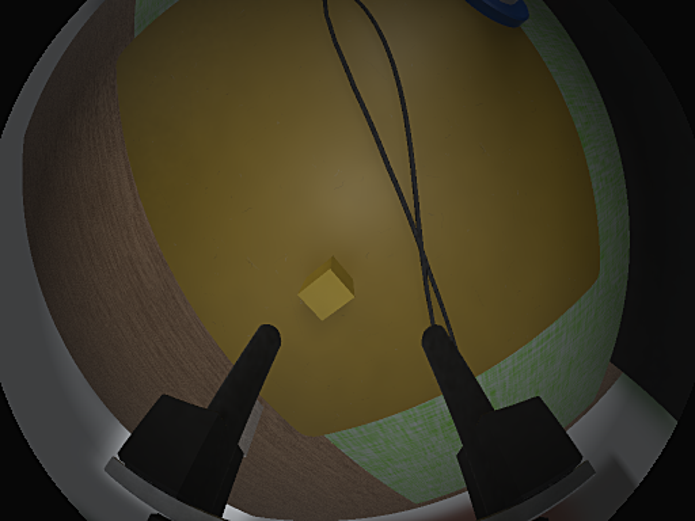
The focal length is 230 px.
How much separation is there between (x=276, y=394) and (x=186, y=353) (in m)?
1.427

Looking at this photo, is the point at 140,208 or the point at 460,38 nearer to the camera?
the point at 460,38

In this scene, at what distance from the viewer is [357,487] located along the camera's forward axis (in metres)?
1.623

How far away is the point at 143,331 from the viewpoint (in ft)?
3.658

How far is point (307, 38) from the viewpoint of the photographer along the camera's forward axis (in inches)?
4.80

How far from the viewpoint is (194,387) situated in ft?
4.004

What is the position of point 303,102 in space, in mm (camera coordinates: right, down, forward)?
(-32, -116, 138)

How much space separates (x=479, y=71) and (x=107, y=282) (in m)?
2.128

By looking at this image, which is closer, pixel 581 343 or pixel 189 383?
pixel 581 343

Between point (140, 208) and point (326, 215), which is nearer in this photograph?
point (326, 215)

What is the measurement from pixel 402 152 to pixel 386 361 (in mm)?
173

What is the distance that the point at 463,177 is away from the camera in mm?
152

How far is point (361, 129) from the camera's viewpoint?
0.473 ft

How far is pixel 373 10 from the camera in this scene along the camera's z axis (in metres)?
0.113

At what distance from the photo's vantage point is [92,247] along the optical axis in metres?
0.960

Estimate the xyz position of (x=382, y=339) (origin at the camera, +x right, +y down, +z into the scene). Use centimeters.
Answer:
(2.9, 6.7, 18.4)

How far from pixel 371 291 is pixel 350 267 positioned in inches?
0.95
